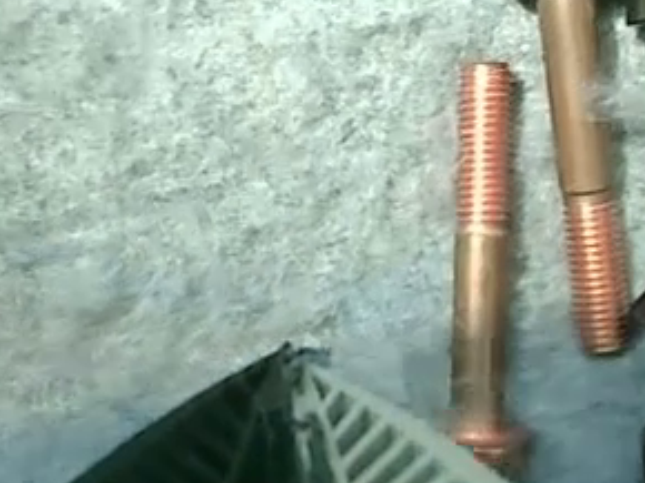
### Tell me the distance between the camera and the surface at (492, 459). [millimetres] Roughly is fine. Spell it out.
one hundred seventy-three millimetres

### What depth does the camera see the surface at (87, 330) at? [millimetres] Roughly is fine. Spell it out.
one hundred ninety-four millimetres

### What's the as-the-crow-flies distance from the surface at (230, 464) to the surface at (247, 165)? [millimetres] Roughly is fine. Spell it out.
eighty-four millimetres

